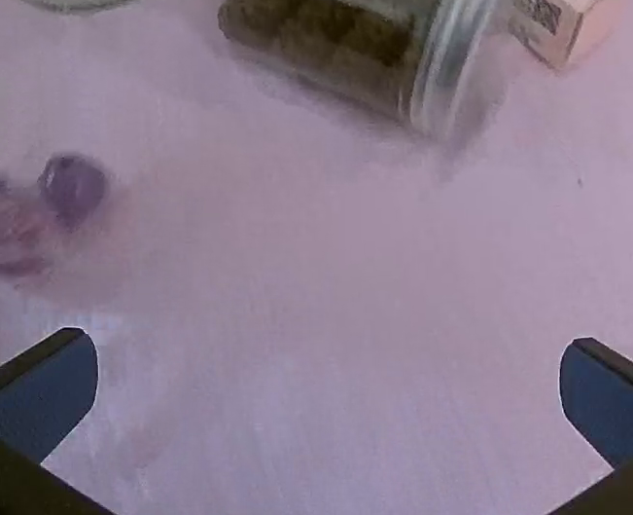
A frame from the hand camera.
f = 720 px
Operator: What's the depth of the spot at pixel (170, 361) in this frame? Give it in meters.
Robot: around 0.192 m
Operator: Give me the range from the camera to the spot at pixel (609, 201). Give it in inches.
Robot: around 8.2 in
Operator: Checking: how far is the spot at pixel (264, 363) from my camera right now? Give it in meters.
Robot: around 0.192 m
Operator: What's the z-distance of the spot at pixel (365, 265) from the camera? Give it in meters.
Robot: around 0.203 m
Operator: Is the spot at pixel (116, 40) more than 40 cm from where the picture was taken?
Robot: no
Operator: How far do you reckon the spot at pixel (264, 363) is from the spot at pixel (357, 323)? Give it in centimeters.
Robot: around 2.7 cm
